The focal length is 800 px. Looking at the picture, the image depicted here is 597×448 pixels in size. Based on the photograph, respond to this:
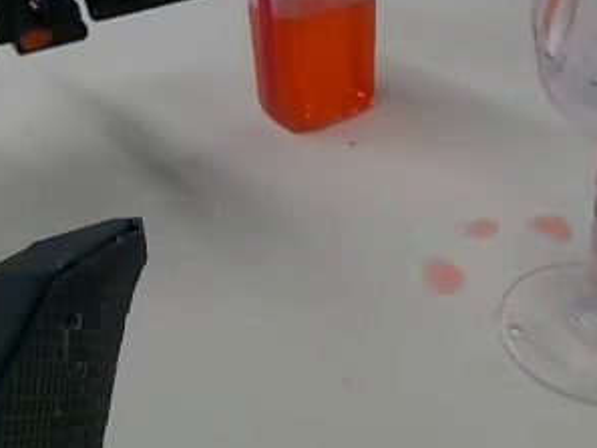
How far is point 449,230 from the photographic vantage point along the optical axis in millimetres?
340

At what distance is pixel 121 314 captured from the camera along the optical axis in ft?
0.32

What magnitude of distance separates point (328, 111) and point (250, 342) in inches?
6.20

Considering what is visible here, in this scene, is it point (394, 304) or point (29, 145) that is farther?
point (29, 145)

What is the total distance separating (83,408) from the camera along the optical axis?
8.3cm

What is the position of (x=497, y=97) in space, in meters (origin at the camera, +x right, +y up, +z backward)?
(0.110, 0.070, -0.427)

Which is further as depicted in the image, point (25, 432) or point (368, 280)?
point (368, 280)

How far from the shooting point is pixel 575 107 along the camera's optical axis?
0.23 meters

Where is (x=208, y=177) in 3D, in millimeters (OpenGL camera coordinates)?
(-43, 23, -382)

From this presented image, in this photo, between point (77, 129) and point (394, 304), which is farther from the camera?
point (77, 129)

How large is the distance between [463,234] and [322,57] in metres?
0.12

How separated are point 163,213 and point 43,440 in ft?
0.95

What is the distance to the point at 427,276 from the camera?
317 millimetres

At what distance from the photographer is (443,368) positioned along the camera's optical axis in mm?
279

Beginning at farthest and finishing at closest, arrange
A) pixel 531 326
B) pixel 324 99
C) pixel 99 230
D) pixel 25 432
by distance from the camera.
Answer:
pixel 324 99, pixel 531 326, pixel 99 230, pixel 25 432

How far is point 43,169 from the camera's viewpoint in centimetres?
39.3

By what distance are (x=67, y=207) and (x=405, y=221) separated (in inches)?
6.06

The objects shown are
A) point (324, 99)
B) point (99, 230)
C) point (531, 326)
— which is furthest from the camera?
point (324, 99)

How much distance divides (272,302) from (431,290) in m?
0.06

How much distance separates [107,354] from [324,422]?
0.18 metres

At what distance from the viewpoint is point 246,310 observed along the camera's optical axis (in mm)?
307

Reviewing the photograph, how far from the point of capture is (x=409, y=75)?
45.3cm

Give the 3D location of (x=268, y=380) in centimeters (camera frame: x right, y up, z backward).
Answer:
(-1.0, -5.4, -27.8)
